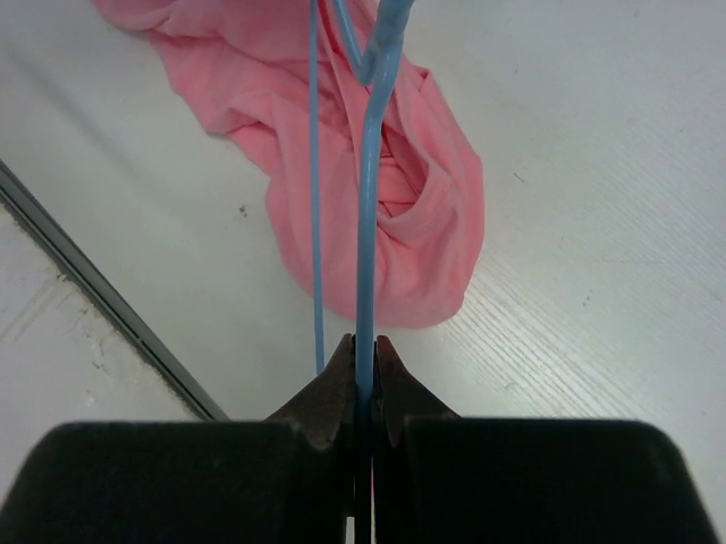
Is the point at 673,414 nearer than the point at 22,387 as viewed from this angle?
Yes

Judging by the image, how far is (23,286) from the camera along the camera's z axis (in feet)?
1.154

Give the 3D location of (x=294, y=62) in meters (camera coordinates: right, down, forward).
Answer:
(-0.053, -0.152, 0.317)

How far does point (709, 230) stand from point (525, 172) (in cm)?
12.4

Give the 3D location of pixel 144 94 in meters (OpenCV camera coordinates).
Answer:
(-0.184, -0.148, 0.363)

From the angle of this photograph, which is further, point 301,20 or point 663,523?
point 301,20

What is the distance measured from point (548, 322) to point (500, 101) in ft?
0.527

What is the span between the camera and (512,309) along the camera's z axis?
0.303m

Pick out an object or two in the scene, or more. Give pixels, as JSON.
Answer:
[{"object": "thin light-blue wire hanger", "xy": [365, 203]}]

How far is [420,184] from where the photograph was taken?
0.301 m

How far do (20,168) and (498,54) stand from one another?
39.9 centimetres

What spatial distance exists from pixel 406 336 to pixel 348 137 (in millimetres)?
143

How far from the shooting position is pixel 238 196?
0.341 m

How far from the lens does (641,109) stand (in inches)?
12.01

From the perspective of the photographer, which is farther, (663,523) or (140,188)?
(140,188)

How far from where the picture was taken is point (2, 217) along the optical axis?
1.186ft

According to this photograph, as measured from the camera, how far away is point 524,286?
303 millimetres

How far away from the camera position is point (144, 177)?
1.164 feet
